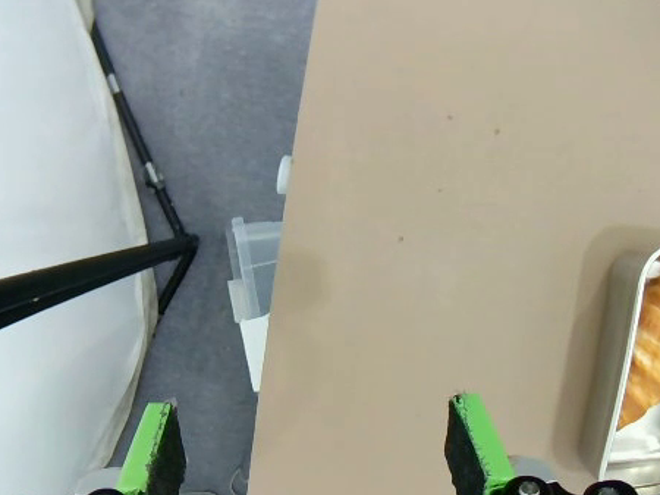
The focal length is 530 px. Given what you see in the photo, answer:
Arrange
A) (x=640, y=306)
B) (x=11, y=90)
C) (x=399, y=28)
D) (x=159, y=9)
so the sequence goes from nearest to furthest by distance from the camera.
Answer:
1. (x=640, y=306)
2. (x=399, y=28)
3. (x=11, y=90)
4. (x=159, y=9)

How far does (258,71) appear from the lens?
1.203 m

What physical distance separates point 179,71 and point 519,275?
1080mm

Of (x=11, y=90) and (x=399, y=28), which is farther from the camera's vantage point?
(x=11, y=90)

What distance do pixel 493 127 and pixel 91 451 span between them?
0.972 metres

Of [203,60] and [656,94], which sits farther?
[203,60]

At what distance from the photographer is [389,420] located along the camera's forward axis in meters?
0.348

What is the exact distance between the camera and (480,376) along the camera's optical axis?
0.347 metres

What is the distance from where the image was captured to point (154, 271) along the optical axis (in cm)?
119.4

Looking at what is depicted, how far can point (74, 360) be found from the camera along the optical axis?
811 mm

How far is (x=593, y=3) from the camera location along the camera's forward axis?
0.328 metres

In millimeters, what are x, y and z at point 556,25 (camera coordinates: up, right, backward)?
(157, 157, -329)

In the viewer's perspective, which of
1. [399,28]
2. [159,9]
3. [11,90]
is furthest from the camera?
[159,9]

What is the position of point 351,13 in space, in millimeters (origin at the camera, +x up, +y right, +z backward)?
(152, 13, -325)

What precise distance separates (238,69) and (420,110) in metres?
0.971

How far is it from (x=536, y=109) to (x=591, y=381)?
0.655 feet

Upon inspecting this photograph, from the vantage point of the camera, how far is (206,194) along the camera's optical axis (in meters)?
1.227

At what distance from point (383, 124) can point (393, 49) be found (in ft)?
0.166

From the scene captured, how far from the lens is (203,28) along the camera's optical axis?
46.89 inches

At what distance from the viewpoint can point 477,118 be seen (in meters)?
0.333

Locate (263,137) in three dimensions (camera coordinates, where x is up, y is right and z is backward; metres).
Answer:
(0.256, -0.156, -1.218)

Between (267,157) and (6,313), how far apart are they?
902 millimetres

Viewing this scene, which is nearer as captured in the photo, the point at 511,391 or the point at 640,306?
the point at 640,306
